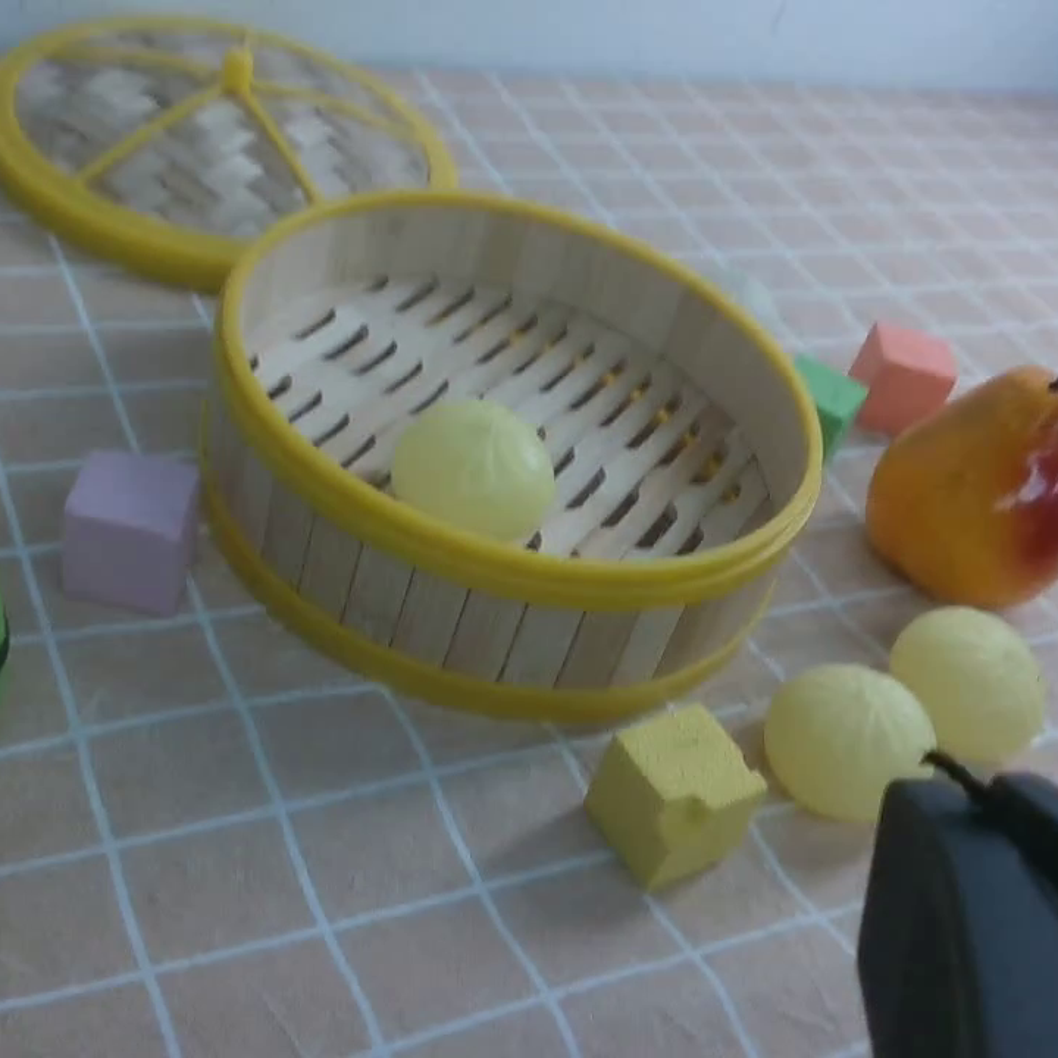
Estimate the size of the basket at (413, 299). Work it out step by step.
Physical span ≈ 19.8 cm
Edges: (217, 345), (778, 570)
Span in pixels = √((778 - 217)² + (570 - 345)²) = 604 px
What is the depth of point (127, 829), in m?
0.370
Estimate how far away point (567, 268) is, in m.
0.558
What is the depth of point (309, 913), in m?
0.365
